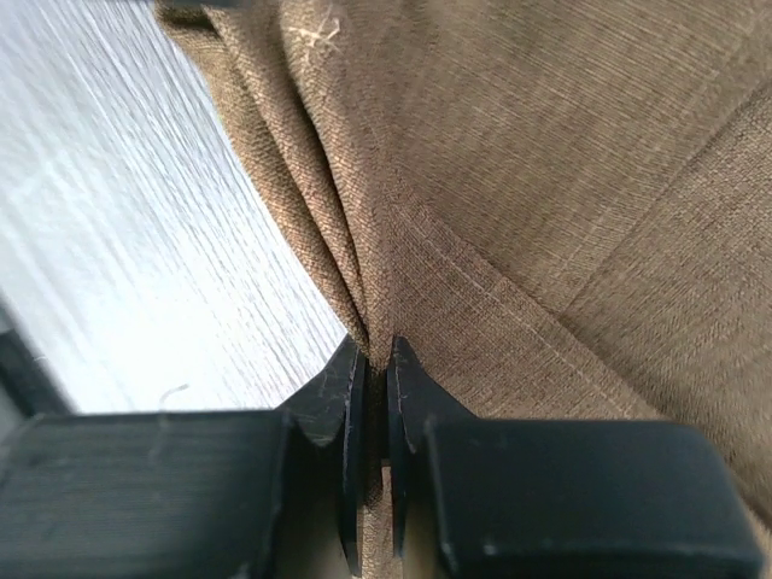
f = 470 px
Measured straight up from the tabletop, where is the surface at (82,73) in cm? 0.0 cm
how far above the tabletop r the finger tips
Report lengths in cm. 2.2 cm
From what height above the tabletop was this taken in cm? 15.2 cm
